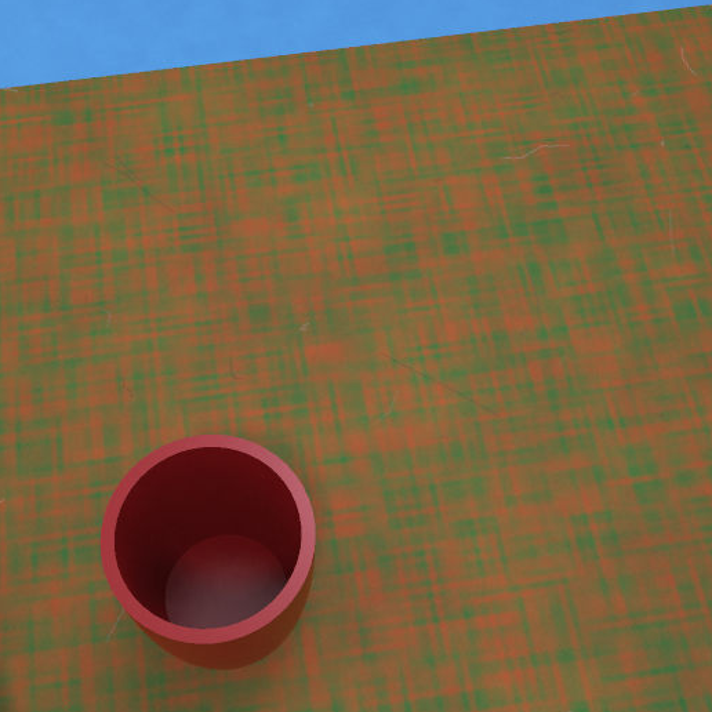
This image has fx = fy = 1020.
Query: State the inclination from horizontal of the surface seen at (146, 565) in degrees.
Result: about 85 degrees
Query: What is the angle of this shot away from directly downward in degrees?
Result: about 27 degrees
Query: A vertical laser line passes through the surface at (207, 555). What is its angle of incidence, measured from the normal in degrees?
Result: about 0 degrees
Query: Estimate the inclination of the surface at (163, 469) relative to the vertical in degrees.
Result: about 1 degree
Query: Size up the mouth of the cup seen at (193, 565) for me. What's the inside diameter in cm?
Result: about 5.2 cm
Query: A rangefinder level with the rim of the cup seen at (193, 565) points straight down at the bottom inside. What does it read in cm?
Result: about 7.1 cm
